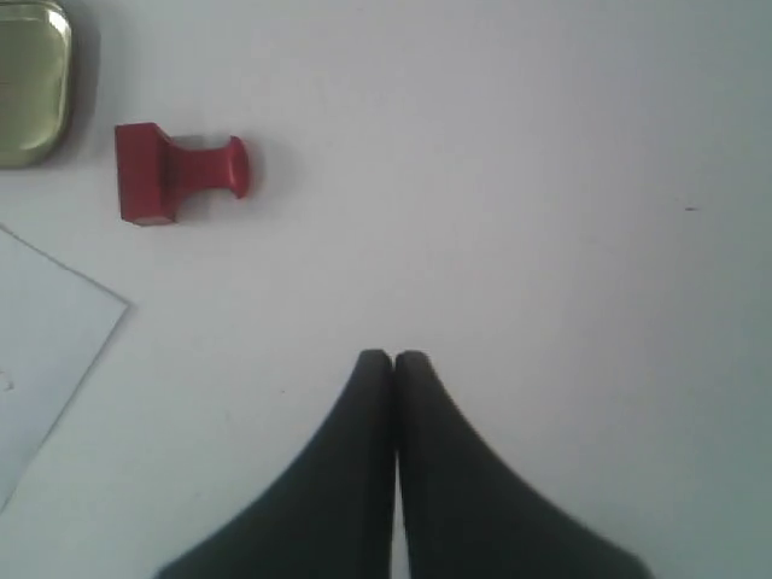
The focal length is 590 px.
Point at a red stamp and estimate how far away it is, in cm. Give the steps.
Position in the image: (175, 174)
Endpoints: (117, 175), (250, 168)
Span in the image = √((250 − 117)² + (175 − 168)²) = 133 px
Real span ≈ 5.8 cm
Depth = focal length × real span ÷ span in the image = 590 × 5.8 ÷ 133 = 25.7 cm
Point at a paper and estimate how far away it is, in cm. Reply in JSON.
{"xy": [48, 350], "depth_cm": 28.4}
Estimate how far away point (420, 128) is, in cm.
28.9
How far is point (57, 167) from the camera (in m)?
0.30
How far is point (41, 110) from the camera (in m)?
0.30
